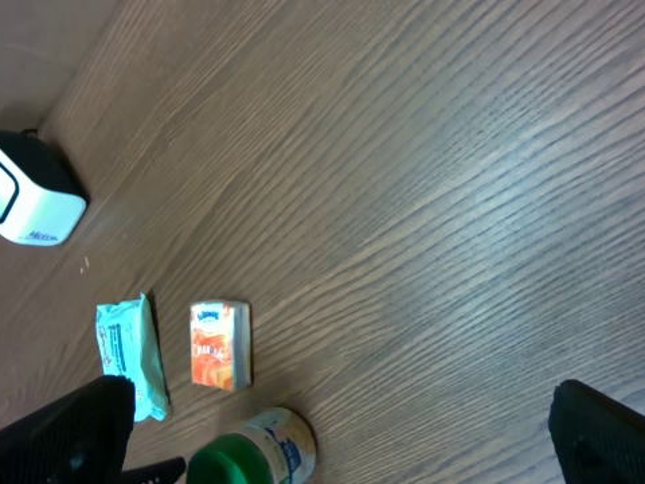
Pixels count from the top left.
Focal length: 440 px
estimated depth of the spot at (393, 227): 13 inches
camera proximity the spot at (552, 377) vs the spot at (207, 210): The spot at (552, 377)
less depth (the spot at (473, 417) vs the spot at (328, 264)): The spot at (473, 417)
